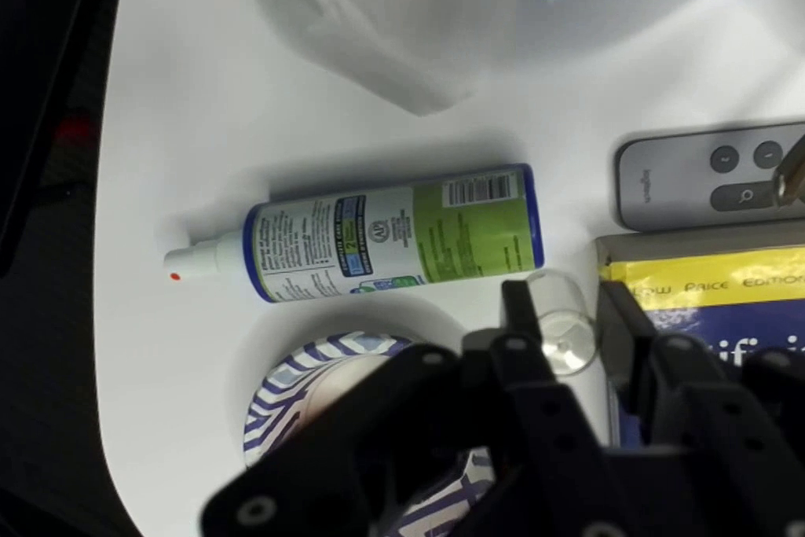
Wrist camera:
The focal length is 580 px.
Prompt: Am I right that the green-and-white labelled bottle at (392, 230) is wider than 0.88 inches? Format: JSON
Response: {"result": true}

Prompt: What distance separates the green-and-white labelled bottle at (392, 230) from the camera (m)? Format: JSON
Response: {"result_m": 0.255}

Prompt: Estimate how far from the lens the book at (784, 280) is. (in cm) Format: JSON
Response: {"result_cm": 25.2}

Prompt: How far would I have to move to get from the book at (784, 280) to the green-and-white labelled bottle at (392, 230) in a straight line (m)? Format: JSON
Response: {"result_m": 0.173}

